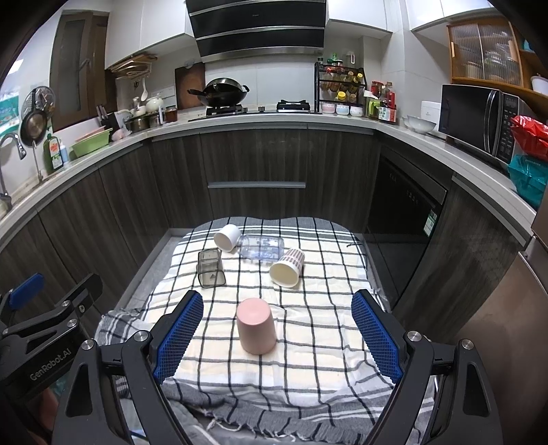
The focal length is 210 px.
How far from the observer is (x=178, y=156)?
1.120 metres

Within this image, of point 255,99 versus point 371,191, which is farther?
point 255,99

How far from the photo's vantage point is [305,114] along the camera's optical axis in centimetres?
93.2

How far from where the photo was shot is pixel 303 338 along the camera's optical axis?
39.5cm

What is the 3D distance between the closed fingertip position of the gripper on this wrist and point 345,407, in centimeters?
27.5

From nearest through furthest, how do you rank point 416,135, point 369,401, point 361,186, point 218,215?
point 369,401, point 416,135, point 361,186, point 218,215

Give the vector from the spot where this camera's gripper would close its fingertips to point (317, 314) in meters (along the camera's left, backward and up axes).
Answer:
(-0.089, -0.313, -0.140)

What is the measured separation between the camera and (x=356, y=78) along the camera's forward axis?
1.042 m

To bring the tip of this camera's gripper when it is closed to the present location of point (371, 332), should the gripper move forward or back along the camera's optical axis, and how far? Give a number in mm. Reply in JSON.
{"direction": "back", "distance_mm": 46}

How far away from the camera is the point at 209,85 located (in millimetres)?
988

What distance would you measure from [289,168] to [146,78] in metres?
1.536

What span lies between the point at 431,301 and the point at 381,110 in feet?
3.232

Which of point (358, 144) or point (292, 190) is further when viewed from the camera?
point (292, 190)

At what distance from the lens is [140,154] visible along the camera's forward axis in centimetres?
101.7

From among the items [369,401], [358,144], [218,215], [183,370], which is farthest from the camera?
[218,215]

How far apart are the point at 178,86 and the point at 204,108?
336 mm

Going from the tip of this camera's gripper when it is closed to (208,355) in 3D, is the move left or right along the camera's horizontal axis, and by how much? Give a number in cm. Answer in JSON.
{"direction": "left", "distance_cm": 13.6}

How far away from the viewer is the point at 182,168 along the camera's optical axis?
1.164m

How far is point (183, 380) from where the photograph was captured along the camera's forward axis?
305 mm

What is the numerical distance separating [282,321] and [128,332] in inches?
13.28

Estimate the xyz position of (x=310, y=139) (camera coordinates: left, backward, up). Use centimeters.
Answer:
(-17.8, -102.4, 50.6)

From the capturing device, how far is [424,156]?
0.573 metres

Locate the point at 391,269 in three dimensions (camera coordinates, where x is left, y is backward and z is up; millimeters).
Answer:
(-544, -888, -161)

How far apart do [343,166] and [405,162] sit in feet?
1.368

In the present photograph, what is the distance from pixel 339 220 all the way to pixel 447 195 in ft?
2.759

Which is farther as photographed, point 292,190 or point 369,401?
point 292,190

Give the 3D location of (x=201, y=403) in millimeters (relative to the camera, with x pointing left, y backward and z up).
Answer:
(137, -276, -307)
